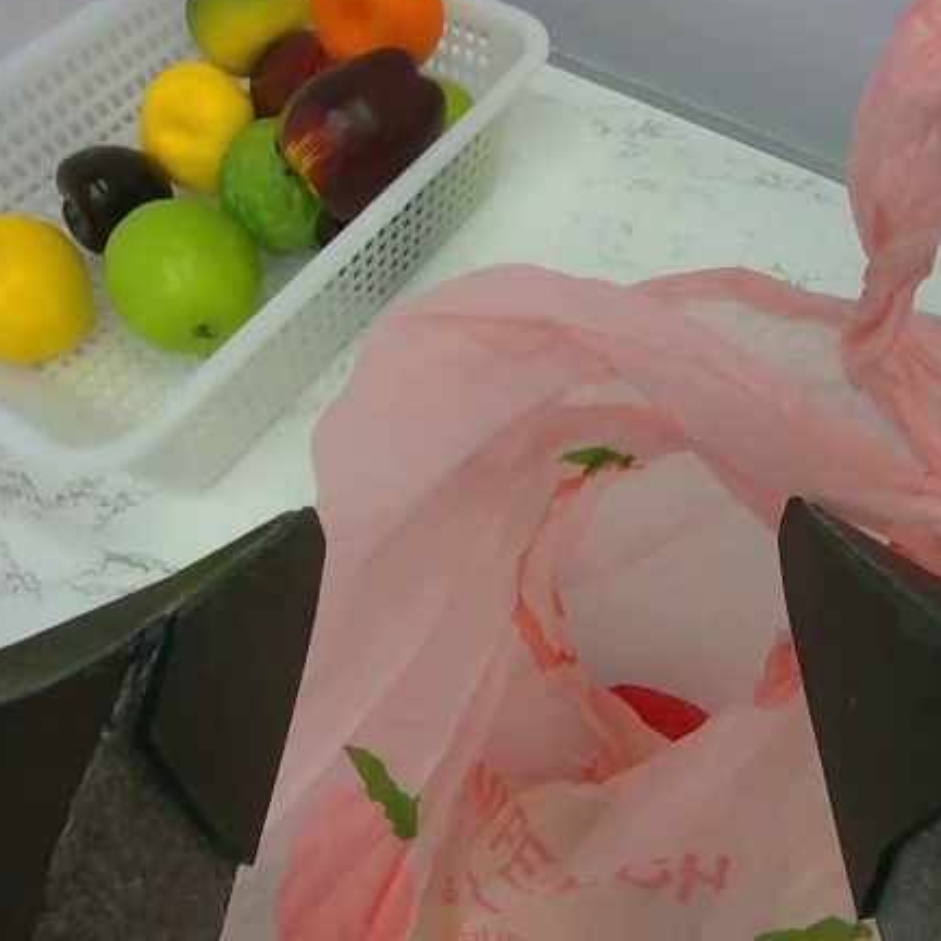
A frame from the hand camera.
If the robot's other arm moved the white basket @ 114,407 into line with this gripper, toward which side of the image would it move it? right
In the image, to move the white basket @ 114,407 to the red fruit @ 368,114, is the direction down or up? up
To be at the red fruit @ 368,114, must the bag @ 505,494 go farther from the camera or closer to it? farther
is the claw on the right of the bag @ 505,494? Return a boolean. true
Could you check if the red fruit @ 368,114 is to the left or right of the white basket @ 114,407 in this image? right
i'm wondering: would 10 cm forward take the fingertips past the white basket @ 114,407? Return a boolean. false
